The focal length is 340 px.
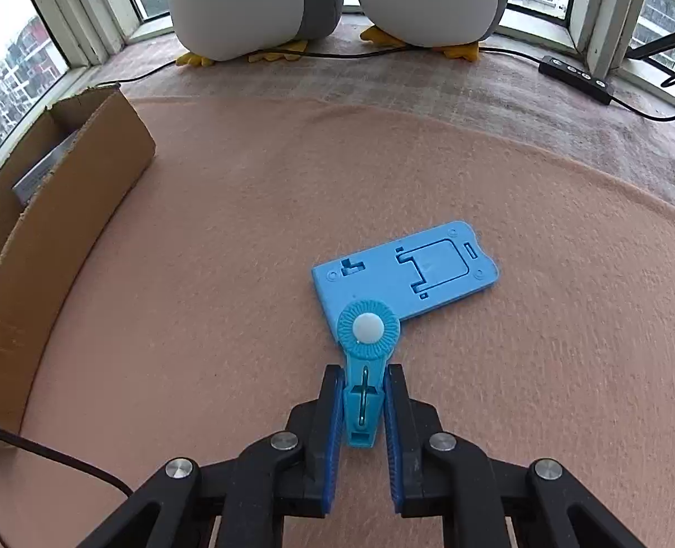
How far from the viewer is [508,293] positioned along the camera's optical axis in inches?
5.54

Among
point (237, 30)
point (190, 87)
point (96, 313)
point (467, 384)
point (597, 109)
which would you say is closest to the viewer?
point (467, 384)

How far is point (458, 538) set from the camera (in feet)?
0.145

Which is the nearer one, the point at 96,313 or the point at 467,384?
the point at 467,384

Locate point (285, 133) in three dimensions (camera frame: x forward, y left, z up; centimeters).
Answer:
(21.0, 3.5, 9.2)

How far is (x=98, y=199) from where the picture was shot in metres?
0.186

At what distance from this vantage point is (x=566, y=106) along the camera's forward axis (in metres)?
0.196

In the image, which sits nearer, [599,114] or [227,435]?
[227,435]

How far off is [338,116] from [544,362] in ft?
0.615

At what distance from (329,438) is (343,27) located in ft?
1.180

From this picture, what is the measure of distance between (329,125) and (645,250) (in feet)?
0.685

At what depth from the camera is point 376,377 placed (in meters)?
0.112

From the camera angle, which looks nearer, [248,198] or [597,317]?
[597,317]

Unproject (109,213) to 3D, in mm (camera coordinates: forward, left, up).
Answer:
(200, 160, 43)

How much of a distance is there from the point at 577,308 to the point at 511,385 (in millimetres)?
51

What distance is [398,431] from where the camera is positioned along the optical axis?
7.8 cm

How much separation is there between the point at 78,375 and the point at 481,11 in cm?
36.9

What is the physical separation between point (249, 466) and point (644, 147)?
30.7cm

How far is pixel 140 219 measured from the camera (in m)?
0.199

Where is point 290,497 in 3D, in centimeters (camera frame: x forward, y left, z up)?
(6.1, 1.1, -4.7)

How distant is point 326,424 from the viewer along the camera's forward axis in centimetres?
8.1

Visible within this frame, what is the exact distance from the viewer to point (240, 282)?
0.164m

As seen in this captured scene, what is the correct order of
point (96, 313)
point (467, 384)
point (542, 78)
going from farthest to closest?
point (542, 78) → point (96, 313) → point (467, 384)
